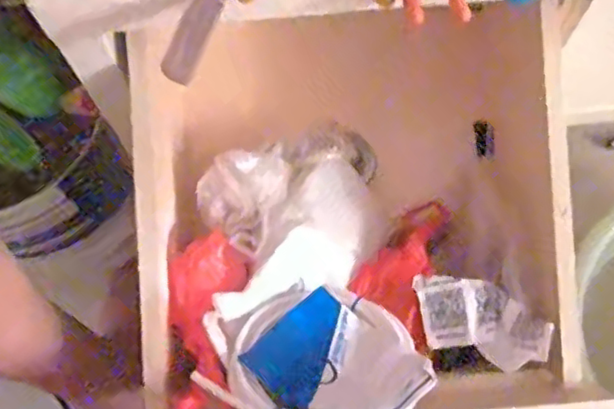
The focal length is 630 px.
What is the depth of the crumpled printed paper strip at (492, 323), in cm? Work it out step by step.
Opposite edges: (413, 285), (554, 329)
Physical size ≈ 12.9 cm
Apparent size = √((554 − 413)² + (329 − 285)²) = 148 px
Depth = focal length × physical size / apparent size = 630 × 12.9 / 148 = 54.9 cm
